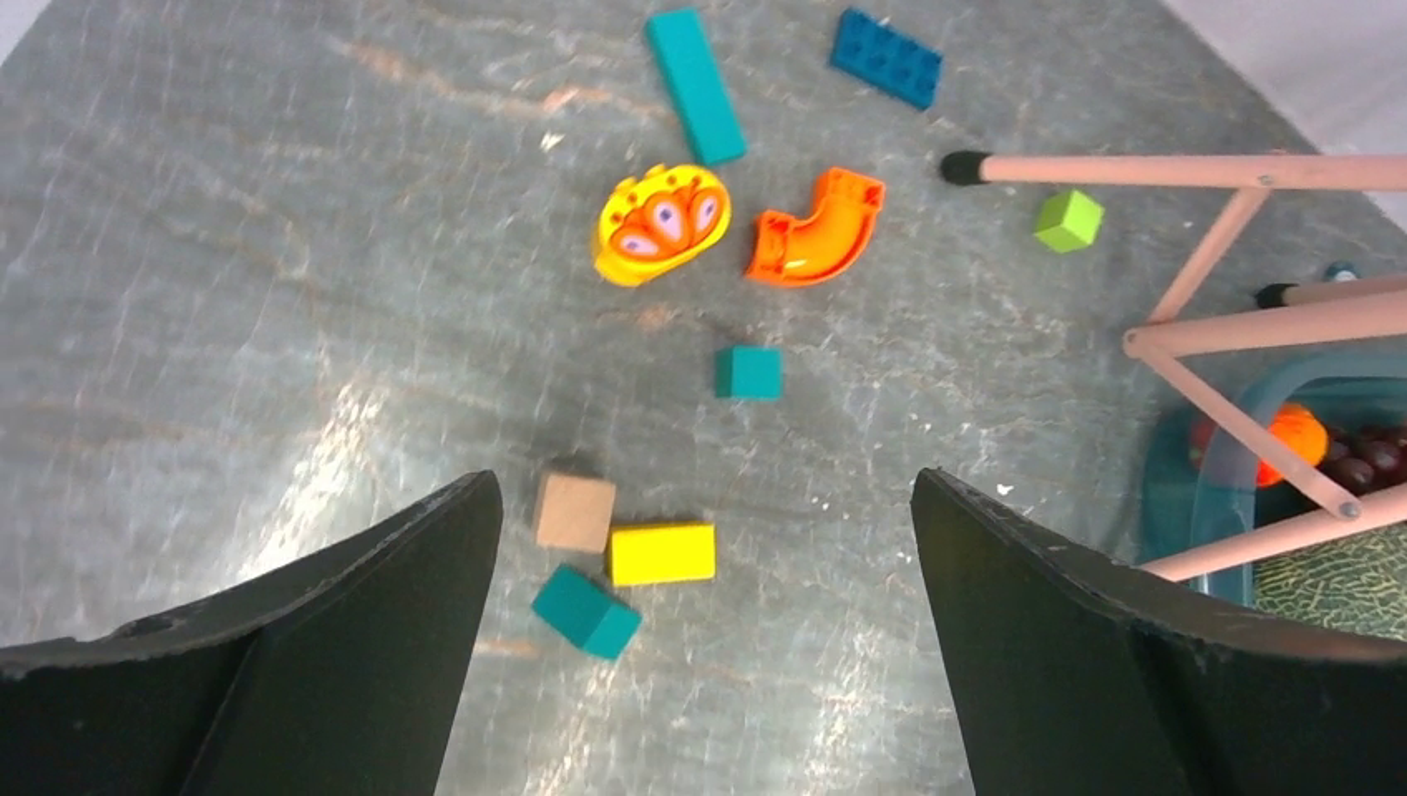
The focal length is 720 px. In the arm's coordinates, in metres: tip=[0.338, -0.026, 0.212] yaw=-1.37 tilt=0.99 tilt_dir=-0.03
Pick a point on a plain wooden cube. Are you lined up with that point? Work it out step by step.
Plain wooden cube: at (573, 501)
Where the gripper would land, going straight down: (566, 470)
Gap right in the image ≈ -0.002 m
Gap up in the image ≈ -0.013 m
Image right, in the arm's axes = (cos(yaw), sin(yaw)) = (cos(-1.37), sin(-1.37)) = (0.199, -0.980)
Image up, in the arm's axes = (-sin(yaw), cos(yaw)) = (0.980, 0.199)
Move = gap right × image right + gap up × image up = -0.002 × (0.199, -0.980) + (-0.013) × (0.980, 0.199) = (-0.013, -0.001) m
New position = tip + move = (0.338, -0.026) + (-0.013, -0.001) = (0.325, -0.027) m
Distance to move = √((-0.013)² + (-0.001)²) = 0.013 m
Lined up (within 0.02 m)? 0.013 < 0.02, so yes
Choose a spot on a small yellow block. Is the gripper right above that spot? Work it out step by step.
Small yellow block: at (661, 554)
Where the gripper would land, going straight down: (566, 470)
Gap right in the image ≈ 0.043 m
Gap up in the image ≈ -0.039 m
Image right, in the arm's axes = (cos(yaw), sin(yaw)) = (cos(-1.37), sin(-1.37)) = (0.199, -0.980)
Image up, in the arm's axes = (-sin(yaw), cos(yaw)) = (0.980, 0.199)
Move = gap right × image right + gap up × image up = 0.043 × (0.199, -0.980) + (-0.039) × (0.980, 0.199) = (-0.030, -0.050) m
New position = tip + move = (0.338, -0.026) + (-0.030, -0.050) = (0.308, -0.076) m
Distance to move = √((-0.030)² + (-0.050)²) = 0.058 m
Lined up (within 0.02 m)? 0.058 ≥ 0.02, so no
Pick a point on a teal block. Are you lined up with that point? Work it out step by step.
Teal block: at (593, 621)
Where the gripper would land, going straight down: (566, 470)
Gap right in the image ≈ 0.010 m
Gap up in the image ≈ -0.066 m
Image right, in the arm's axes = (cos(yaw), sin(yaw)) = (cos(-1.37), sin(-1.37)) = (0.199, -0.980)
Image up, in the arm's axes = (-sin(yaw), cos(yaw)) = (0.980, 0.199)
Move = gap right × image right + gap up × image up = 0.010 × (0.199, -0.980) + (-0.066) × (0.980, 0.199) = (-0.063, -0.023) m
New position = tip + move = (0.338, -0.026) + (-0.063, -0.023) = (0.275, -0.049) m
Distance to move = √((-0.063)² + (-0.023)²) = 0.067 m
Lined up (within 0.02 m)? 0.067 ≥ 0.02, so no
